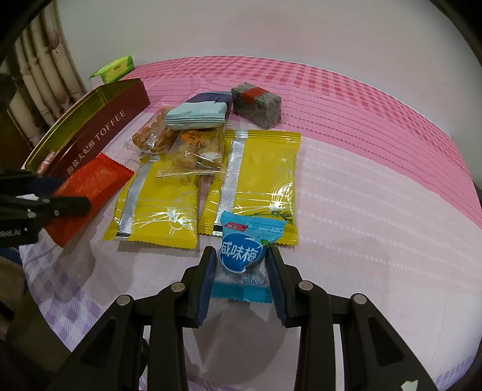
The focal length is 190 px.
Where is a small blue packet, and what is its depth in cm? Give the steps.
Pixel: (246, 235)
Edges: (245, 271), (253, 216)
Apparent size = √((253 - 245)² + (271 - 216)²) = 56 px
Physical size ≈ 3.4 cm
Distance = focal length · physical size / apparent size = 190 · 3.4 / 56 = 11.5 cm
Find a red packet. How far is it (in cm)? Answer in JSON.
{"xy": [96, 181], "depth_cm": 13.9}
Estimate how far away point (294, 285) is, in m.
0.077
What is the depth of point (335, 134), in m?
0.190
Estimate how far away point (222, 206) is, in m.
0.137
